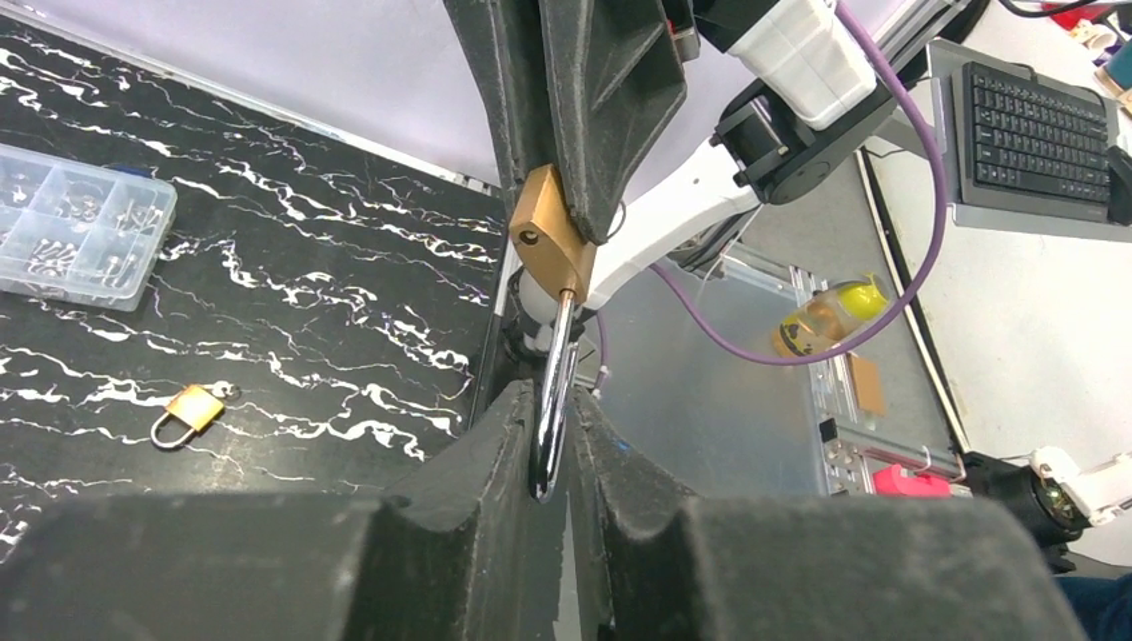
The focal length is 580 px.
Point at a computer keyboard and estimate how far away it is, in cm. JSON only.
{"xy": [1035, 130], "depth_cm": 63.8}
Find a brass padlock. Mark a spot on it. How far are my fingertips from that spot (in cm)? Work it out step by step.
Where the fingertips would meet: pixel (546, 394), depth ≈ 14.9 cm
Brass padlock: pixel (194, 406), depth ≈ 51.1 cm
Ahead = object depth − fingertip depth = 51.1 − 14.9 = 36.2 cm
Right of the fingertips ≈ -32.0 cm
Down from the fingertips ≈ 5.4 cm
Total distance = √(ahead² + right² + down²) = √(36.2² + (-32.0)² + 5.4²) = 48.6 cm
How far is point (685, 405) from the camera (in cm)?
76.5
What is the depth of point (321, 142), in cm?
74.0
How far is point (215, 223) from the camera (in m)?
0.622
